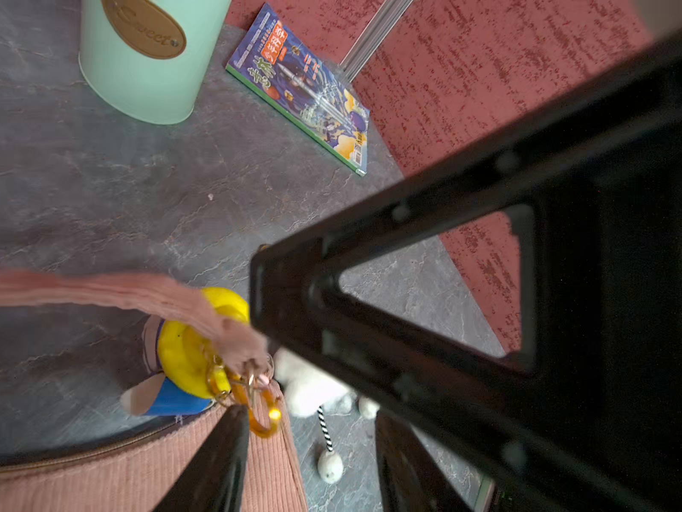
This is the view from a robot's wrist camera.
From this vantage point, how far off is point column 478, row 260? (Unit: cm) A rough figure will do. 65cm.
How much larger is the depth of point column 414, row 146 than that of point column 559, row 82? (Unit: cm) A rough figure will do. 16cm.
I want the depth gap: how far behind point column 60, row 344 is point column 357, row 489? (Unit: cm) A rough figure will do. 10cm.
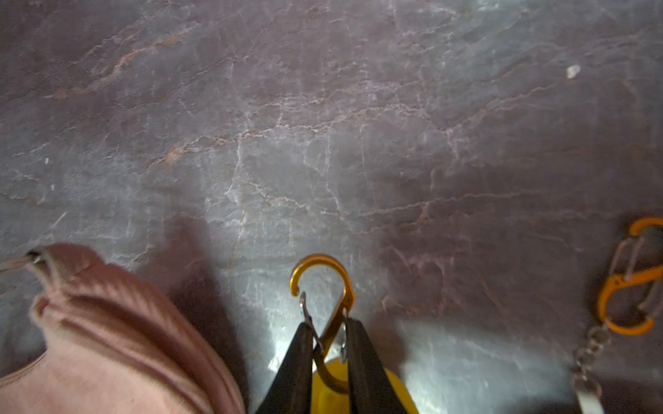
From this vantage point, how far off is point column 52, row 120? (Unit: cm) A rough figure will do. 23cm.
